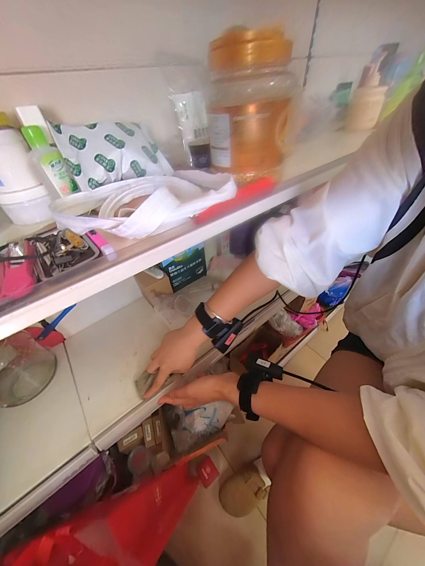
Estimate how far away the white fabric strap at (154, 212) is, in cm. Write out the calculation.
Edges: (54, 220), (237, 190)
Real span ≈ 24.9 cm
Span in pixels = √((237 - 54)² + (220 - 190)²) = 185 px
Focal length ≈ 210 px
Distance = focal length · real span / span in pixels = 210 · 24.9 / 185 = 28.3 cm
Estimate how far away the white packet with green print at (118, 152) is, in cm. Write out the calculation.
Edges: (49, 122), (173, 172)
Real span ≈ 21.2 cm
Span in pixels = √((173 - 49)² + (172 - 122)²) = 134 px
Distance = focal length · real span / span in pixels = 210 · 21.2 / 134 = 33.2 cm
